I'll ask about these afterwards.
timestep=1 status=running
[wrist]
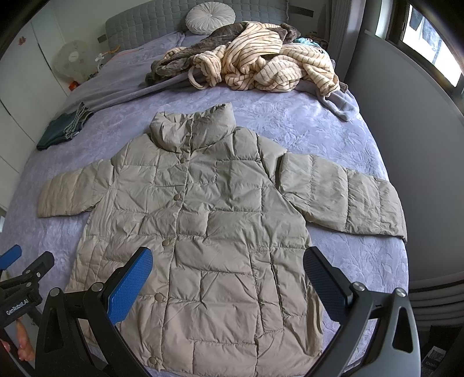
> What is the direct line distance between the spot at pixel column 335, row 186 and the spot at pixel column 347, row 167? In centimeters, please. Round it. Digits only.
10
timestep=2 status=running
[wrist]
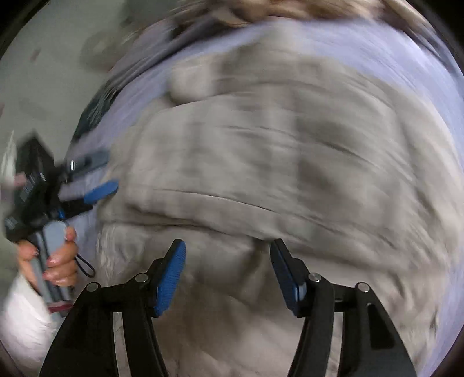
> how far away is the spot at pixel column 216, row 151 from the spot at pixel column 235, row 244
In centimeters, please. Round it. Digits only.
8
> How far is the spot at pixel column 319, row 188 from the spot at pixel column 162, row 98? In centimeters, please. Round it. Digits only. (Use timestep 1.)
63
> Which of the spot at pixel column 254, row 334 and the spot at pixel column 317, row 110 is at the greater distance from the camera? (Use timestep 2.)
spot at pixel column 317, row 110
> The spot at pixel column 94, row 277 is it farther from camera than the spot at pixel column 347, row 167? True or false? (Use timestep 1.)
False.
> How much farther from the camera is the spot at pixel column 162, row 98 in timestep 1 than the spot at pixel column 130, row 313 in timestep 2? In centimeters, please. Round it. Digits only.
54
